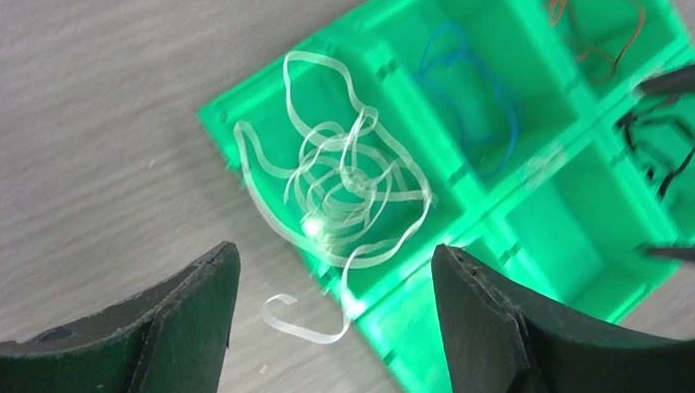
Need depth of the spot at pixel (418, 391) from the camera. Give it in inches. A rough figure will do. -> roughly 12 inches
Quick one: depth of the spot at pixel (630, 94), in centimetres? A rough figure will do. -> roughly 34 centimetres
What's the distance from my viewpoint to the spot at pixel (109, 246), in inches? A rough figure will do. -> roughly 13 inches
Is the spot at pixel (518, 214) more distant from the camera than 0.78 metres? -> no
